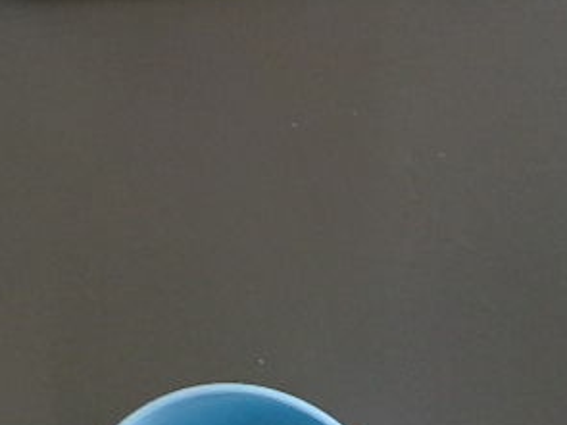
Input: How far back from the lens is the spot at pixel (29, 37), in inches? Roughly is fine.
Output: 12
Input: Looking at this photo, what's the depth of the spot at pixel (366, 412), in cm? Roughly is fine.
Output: 27
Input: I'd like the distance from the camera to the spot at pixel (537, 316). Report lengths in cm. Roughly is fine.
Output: 27
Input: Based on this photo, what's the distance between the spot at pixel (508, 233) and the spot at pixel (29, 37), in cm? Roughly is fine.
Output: 17
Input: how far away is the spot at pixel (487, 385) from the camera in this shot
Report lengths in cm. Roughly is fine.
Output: 27
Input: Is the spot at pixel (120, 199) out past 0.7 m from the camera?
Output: no
